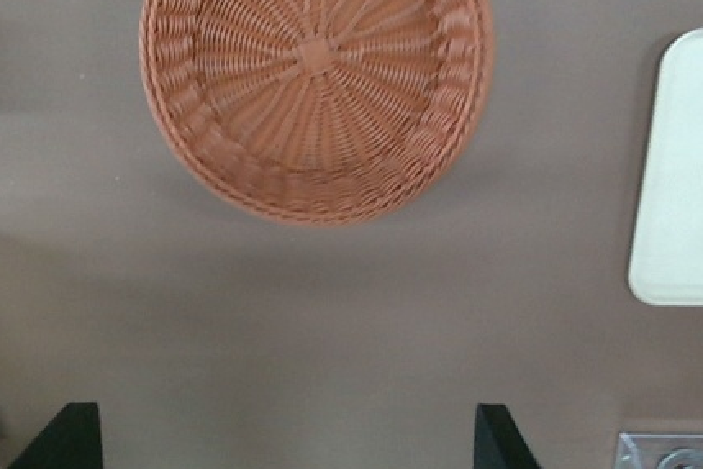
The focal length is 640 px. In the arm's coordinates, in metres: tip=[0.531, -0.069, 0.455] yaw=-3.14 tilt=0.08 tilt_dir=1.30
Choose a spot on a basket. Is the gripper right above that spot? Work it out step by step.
Basket: at (317, 38)
Where the gripper would land: (334, 151)
Offset right in the picture ≈ -0.014 m
Offset up in the picture ≈ 0.102 m
Picture right, in the arm's axes = (cos(yaw), sin(yaw)) = (cos(-3.14), sin(-3.14)) = (-1.000, -0.002)
Picture up, in the arm's axes = (-sin(yaw), cos(yaw)) = (0.002, -1.000)
Move = offset right × picture right + offset up × picture up = -0.014 × (-1.000, -0.002) + 0.102 × (0.002, -1.000) = (0.014, -0.102) m
Target = tip + move = (0.531, -0.069) + (0.014, -0.102) = (0.545, -0.171) m
Length of the move = √(0.014² + (-0.102)²) = 0.103 m
Lined up (within 0.02 m)? 0.103 ≥ 0.02, so no
